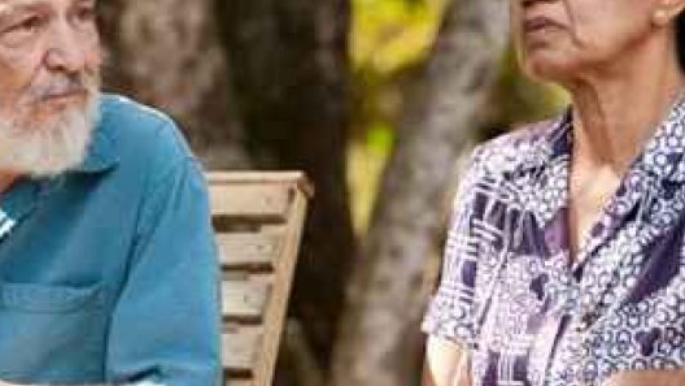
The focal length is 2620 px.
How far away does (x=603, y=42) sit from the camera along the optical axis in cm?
394

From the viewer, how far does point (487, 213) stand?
402cm

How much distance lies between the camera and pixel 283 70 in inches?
283

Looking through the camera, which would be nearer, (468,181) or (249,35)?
(468,181)

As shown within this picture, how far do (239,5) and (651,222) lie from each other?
352cm

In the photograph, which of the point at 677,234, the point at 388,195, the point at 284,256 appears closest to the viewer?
the point at 677,234

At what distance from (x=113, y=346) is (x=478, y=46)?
2.95m

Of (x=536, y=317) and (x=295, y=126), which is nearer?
(x=536, y=317)

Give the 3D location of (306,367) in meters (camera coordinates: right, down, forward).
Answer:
(-0.10, 0.47, 7.16)

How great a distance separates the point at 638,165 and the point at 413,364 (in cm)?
344

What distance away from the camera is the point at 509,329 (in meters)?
3.90

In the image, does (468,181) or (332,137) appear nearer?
(468,181)

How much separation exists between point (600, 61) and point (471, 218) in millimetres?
321

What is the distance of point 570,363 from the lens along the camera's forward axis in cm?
378

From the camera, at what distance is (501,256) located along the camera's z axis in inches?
157

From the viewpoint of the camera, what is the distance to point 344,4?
7.29 metres

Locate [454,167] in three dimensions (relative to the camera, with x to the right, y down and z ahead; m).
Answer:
(0.29, -0.07, 6.87)

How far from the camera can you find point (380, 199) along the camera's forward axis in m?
6.79

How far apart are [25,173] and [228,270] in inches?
23.7

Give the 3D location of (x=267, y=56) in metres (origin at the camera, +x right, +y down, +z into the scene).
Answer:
(-0.20, -0.37, 7.18)

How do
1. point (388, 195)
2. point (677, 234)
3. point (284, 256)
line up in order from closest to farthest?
point (677, 234) < point (284, 256) < point (388, 195)

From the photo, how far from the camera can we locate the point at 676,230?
3.77 m

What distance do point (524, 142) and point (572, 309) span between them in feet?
1.23
